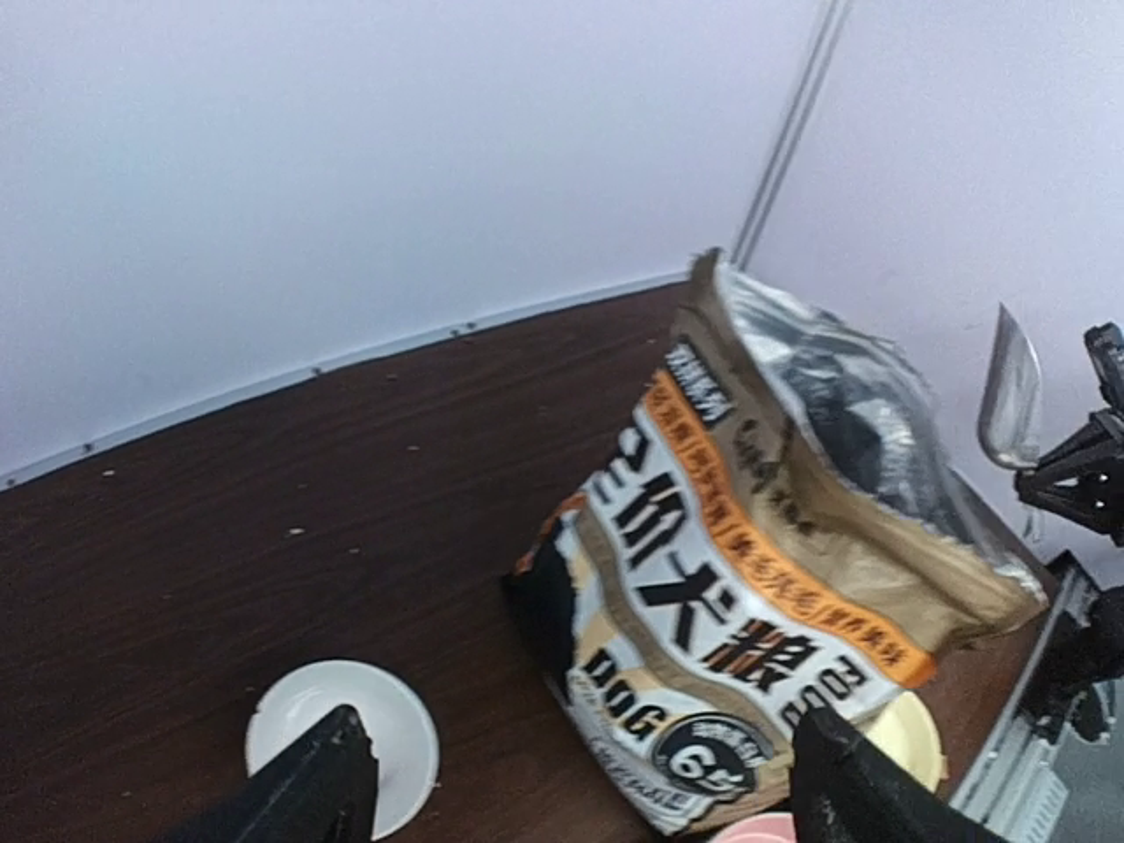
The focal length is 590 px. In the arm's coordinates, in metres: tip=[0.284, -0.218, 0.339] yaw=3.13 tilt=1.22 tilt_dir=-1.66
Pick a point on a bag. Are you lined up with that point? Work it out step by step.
Bag: pixel (775, 582)
Spot straight below the gripper: below the picture
Gap right in the picture: about 0.094 m
Gap up in the picture: about 0.089 m
Picture right, in the arm's axes = (cos(yaw), sin(yaw)) = (cos(3.13), sin(3.13)) = (-1.000, 0.012)
Picture up, in the arm's axes = (-sin(yaw), cos(yaw)) = (-0.012, -1.000)
Move = gap right * picture right + gap up * picture up = 0.094 * (-1.000, 0.012) + 0.089 * (-0.012, -1.000) = (-0.095, -0.088) m
Target = tip + move = (0.284, -0.218) + (-0.095, -0.088) = (0.189, -0.306) m
Distance to move = sqrt((-0.095)^2 + (-0.088)^2) = 0.129 m
Lined up (within 0.02 m)? 0.129 >= 0.02, so no
